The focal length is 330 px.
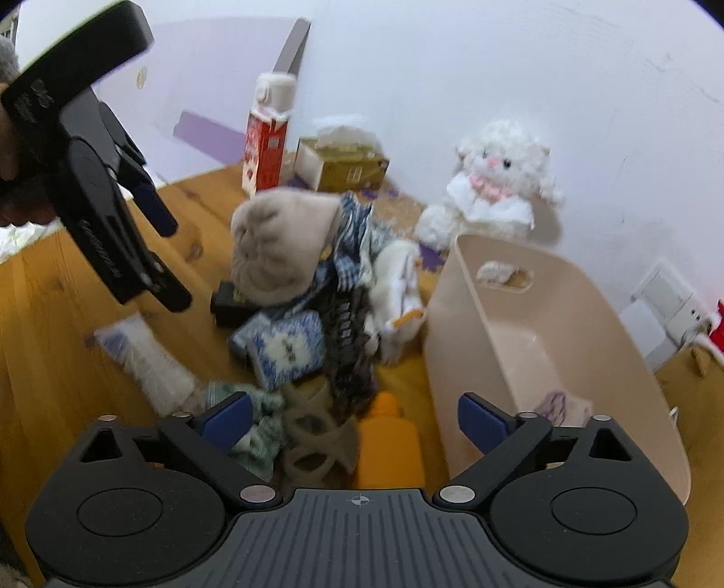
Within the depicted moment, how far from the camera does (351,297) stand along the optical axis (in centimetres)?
30.7

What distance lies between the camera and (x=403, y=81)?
19.36 inches

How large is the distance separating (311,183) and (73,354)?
1.419 ft

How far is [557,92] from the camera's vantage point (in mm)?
355

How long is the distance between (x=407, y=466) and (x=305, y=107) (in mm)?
726

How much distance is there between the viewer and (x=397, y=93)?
1.682 ft

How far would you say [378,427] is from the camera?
0.233 metres

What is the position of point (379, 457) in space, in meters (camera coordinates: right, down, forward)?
(0.014, 0.095, 0.217)

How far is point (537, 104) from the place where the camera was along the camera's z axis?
0.386 metres

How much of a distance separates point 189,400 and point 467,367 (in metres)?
0.212

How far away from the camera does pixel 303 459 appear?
21.7cm

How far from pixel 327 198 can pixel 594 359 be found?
0.327 m

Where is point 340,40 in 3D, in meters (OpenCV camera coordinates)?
(-0.037, -0.555, 0.503)

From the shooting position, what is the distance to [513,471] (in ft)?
0.208

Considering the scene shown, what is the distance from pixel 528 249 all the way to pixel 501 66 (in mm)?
327

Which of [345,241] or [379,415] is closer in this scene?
[379,415]

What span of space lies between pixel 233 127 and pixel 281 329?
633mm

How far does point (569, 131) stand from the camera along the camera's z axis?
1.239ft

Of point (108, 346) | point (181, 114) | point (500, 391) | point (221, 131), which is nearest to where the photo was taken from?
point (500, 391)

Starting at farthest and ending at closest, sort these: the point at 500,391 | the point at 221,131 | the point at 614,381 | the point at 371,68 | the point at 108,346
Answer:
the point at 221,131
the point at 371,68
the point at 614,381
the point at 108,346
the point at 500,391

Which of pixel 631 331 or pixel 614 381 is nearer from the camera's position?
pixel 614 381

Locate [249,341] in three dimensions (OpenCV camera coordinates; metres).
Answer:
(-0.089, 0.019, 0.261)

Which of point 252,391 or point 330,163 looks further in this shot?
point 330,163
